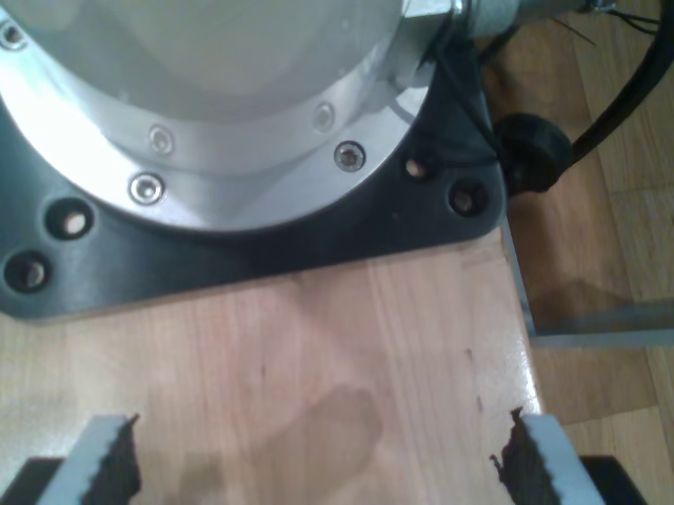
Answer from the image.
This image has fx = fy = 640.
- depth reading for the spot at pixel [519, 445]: 12.1 centimeters
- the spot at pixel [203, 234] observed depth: 16.3 centimeters
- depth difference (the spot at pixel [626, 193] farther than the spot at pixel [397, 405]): 88.4 centimeters
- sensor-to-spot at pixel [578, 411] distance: 95.2 centimeters
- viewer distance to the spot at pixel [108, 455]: 11.3 centimeters
